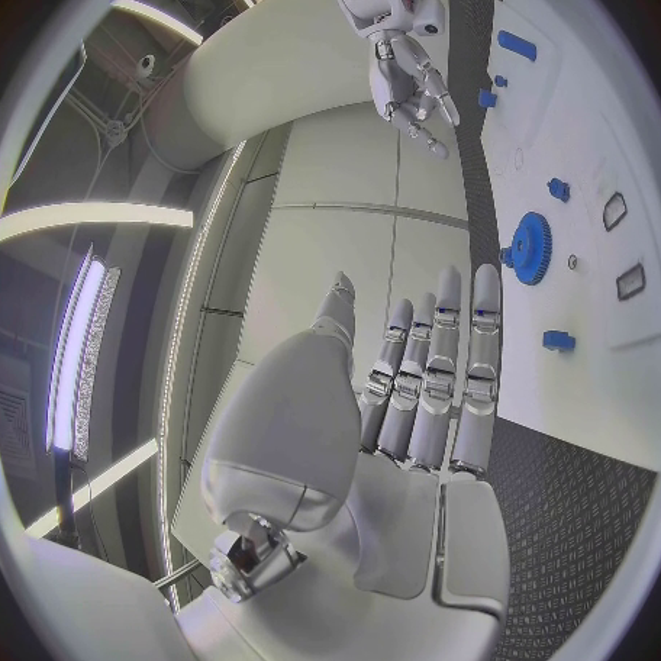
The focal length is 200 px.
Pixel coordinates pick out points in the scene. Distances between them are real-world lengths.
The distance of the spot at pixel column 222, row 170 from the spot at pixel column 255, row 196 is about 0.440 metres.
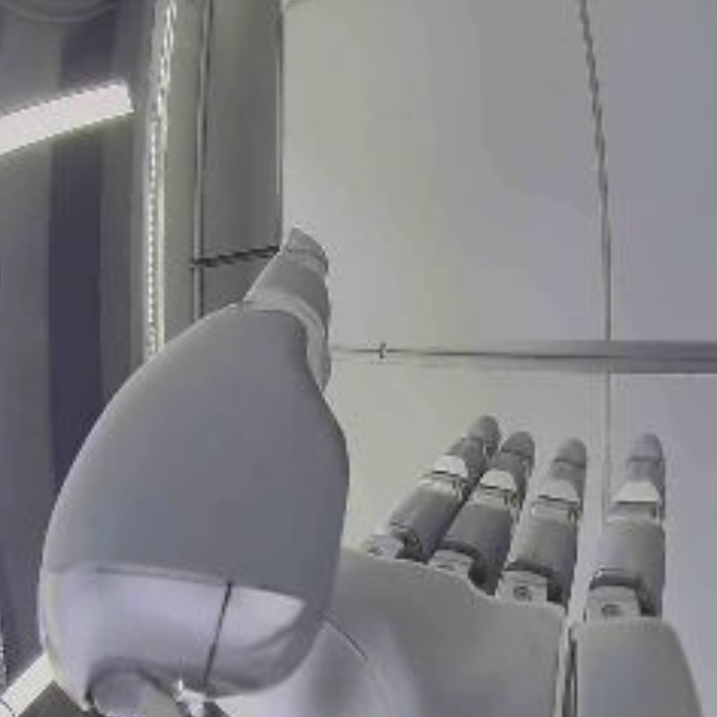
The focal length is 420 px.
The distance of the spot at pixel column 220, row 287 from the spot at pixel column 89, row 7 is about 1.444 metres.
